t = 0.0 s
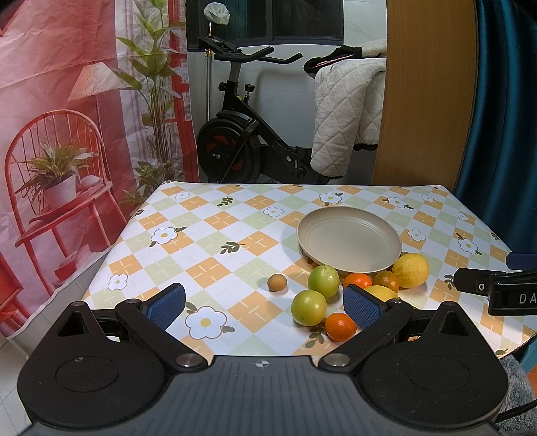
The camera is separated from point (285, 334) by 31cm.
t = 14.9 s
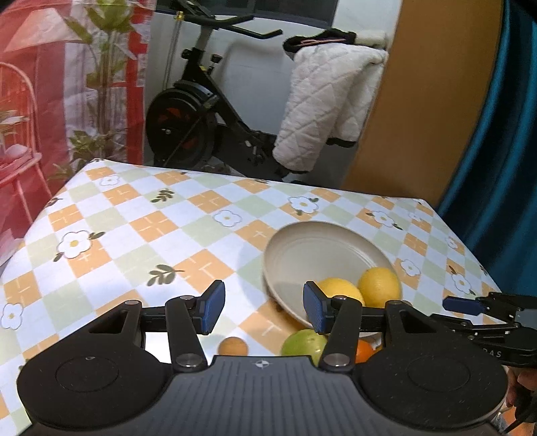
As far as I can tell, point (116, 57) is 64cm from the camera.
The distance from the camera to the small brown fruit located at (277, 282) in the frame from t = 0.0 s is 36cm.
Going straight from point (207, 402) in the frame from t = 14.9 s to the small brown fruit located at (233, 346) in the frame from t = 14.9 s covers 18cm.
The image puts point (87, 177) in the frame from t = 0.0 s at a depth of 75cm.
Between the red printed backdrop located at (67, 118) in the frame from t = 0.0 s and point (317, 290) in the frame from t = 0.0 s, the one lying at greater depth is the red printed backdrop located at (67, 118) in the frame from t = 0.0 s.
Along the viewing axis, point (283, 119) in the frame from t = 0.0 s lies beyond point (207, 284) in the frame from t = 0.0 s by 110cm.
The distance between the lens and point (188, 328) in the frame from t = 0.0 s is 31cm.
